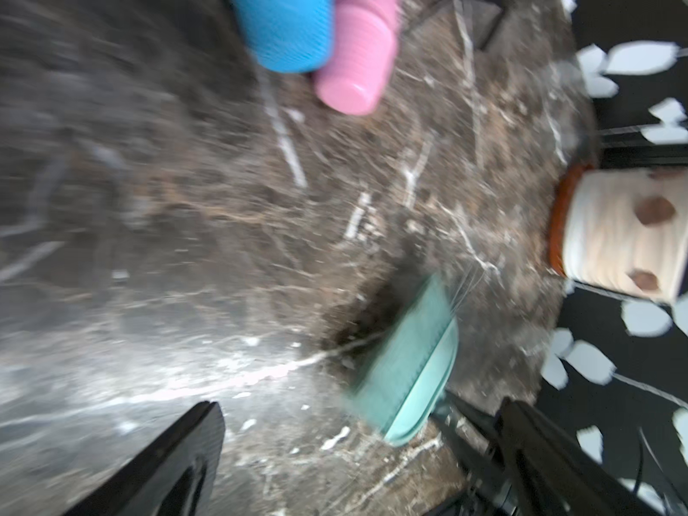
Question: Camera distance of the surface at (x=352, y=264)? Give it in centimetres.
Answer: Approximately 24 cm.

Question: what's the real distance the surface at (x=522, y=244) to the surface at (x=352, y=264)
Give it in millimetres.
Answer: It comes to 356 mm.

